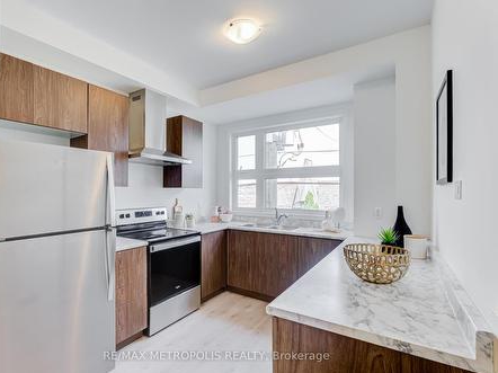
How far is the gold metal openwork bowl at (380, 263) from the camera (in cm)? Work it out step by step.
Edge pixels: (343, 256), (410, 263)
Physical span ~ 29.7 cm
Span in pixels = sqrt((410 - 343)**2 + (263 - 256)**2) = 67 px
Focal length ~ 260 px
Depth = focal length * physical span / span in pixels = 260 * 29.7 / 67 = 115.3 cm
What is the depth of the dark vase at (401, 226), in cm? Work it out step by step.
Edge pixels: (397, 205), (403, 246)
Physical span ~ 32.1 cm
Span in pixels = sqrt((403 - 397)**2 + (246 - 205)**2) = 41 px
Depth = focal length * physical span / span in pixels = 260 * 32.1 / 41 = 203.6 cm
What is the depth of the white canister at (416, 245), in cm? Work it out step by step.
Edge pixels: (403, 243), (429, 243)
Physical span ~ 16.6 cm
Span in pixels = 429 - 403 = 26 px
Depth = focal length * physical span / span in pixels = 260 * 16.6 / 26 = 166.0 cm
